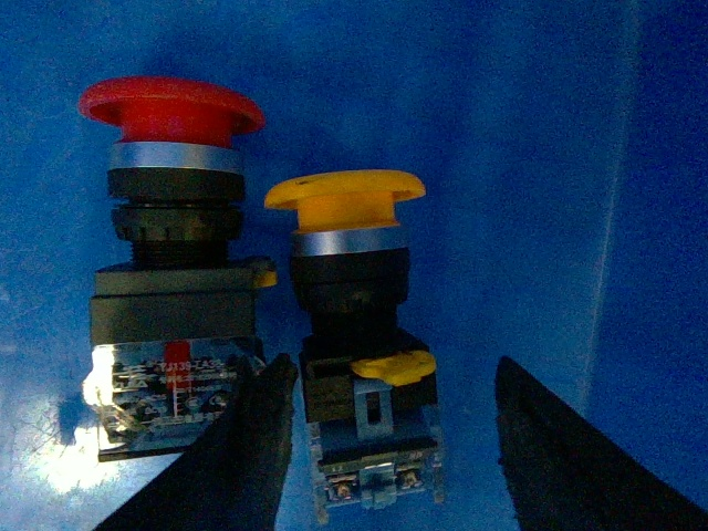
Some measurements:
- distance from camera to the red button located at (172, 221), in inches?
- Its depth is about 3.9 inches.
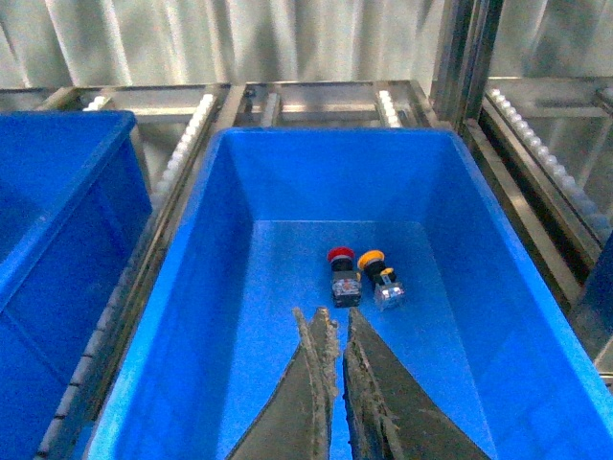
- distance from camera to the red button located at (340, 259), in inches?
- Its depth is about 21.8 inches.
